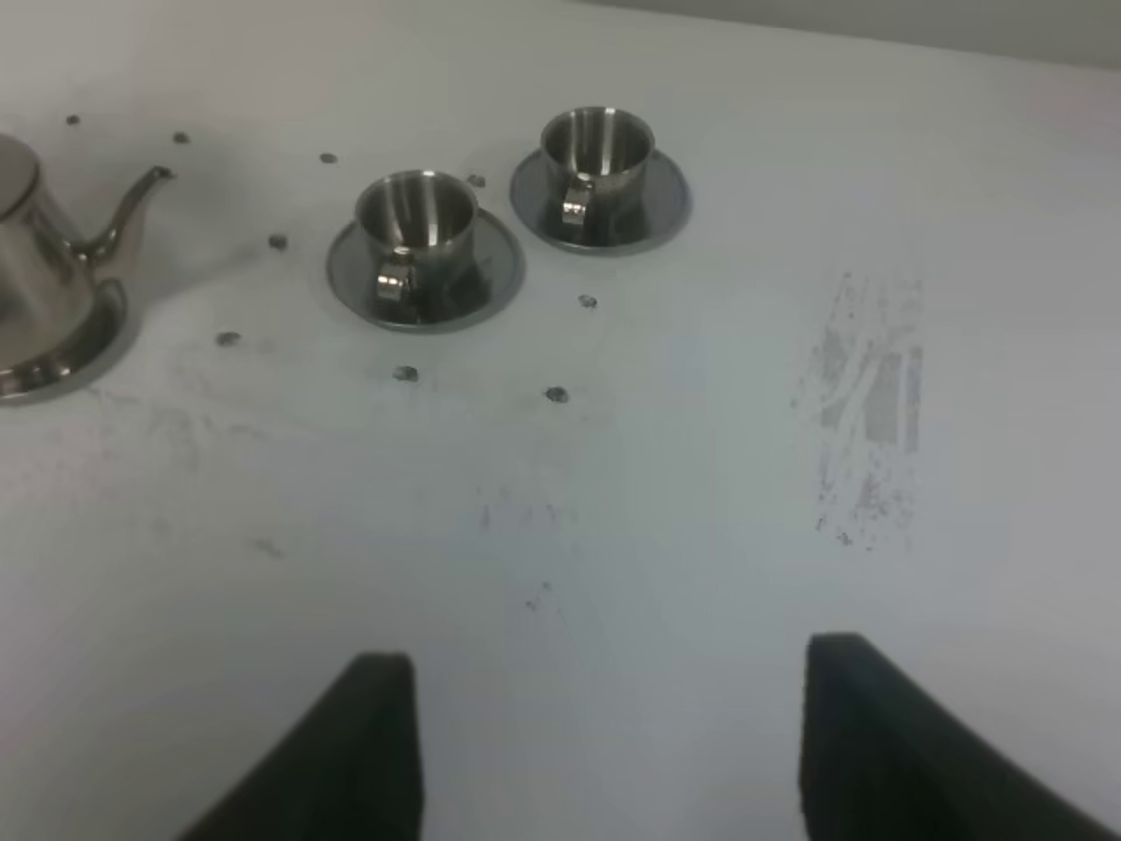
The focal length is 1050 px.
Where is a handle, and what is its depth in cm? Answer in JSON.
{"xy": [573, 211], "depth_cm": 53.1}
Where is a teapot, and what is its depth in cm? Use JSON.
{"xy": [56, 325], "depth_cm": 47.0}
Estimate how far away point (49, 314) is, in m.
0.464
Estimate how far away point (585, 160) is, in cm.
55.1
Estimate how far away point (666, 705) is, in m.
0.378
